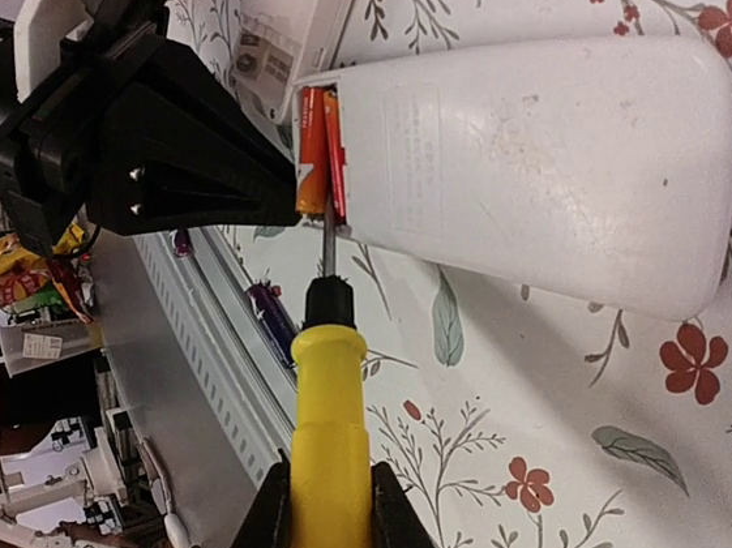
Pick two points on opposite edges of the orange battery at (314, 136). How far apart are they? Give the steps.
Real size ≈ 4.1 cm
Edge pixels: (311, 214), (317, 88)
Size in the image = √((317 − 311)² + (214 − 88)²) = 126 px
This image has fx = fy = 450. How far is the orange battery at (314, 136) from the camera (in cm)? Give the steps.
Distance from the camera = focal length × real size ÷ size in the image = 450 × 4.1 ÷ 126 = 14.6 cm
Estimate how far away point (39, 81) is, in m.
0.118
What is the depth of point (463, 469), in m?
0.132
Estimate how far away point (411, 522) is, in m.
0.065
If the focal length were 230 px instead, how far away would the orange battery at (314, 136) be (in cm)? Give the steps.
Distance from the camera = focal length × real size ÷ size in the image = 230 × 4.1 ÷ 126 = 7.5 cm
